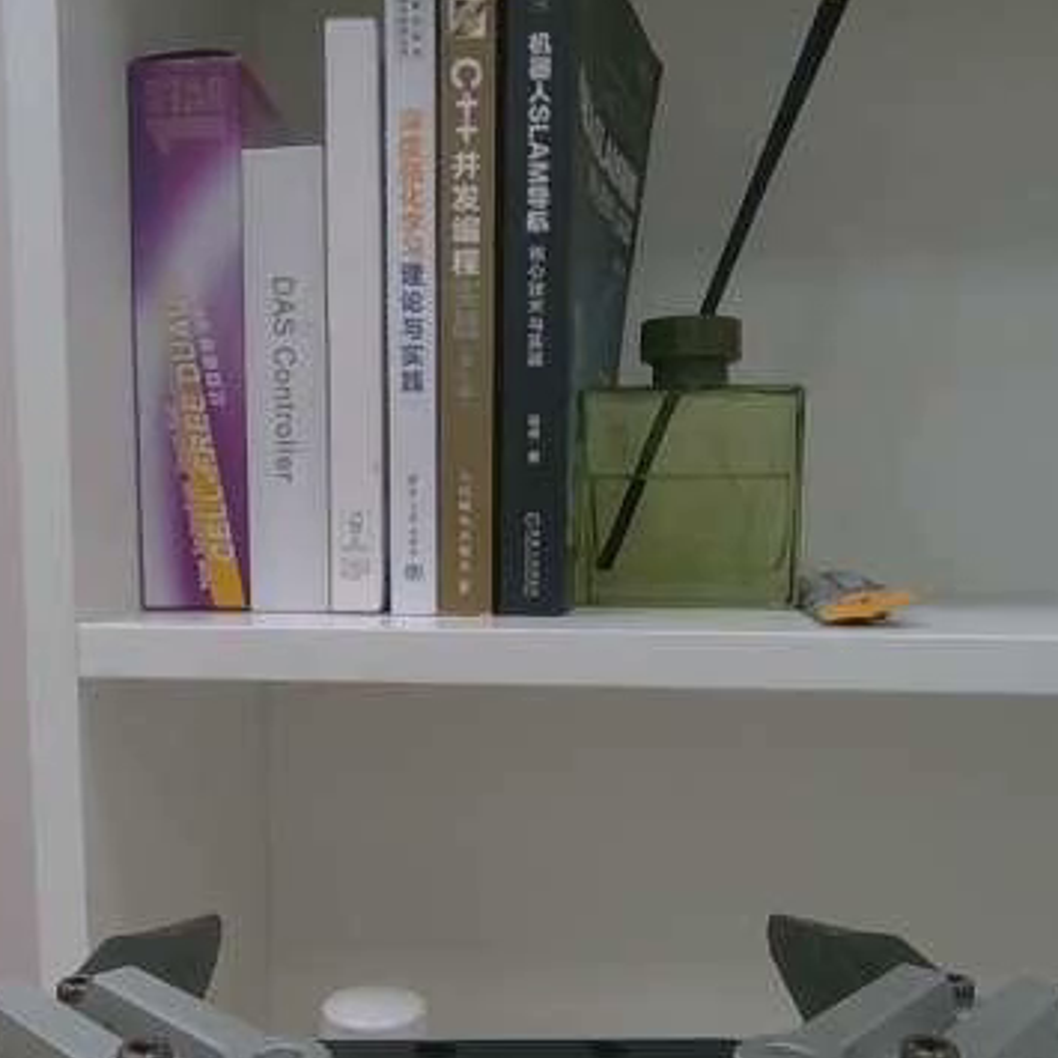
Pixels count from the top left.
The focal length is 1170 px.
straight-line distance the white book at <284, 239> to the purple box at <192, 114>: 56 mm
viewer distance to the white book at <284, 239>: 424 mm
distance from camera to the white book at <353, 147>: 411 mm
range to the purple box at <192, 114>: 422 mm
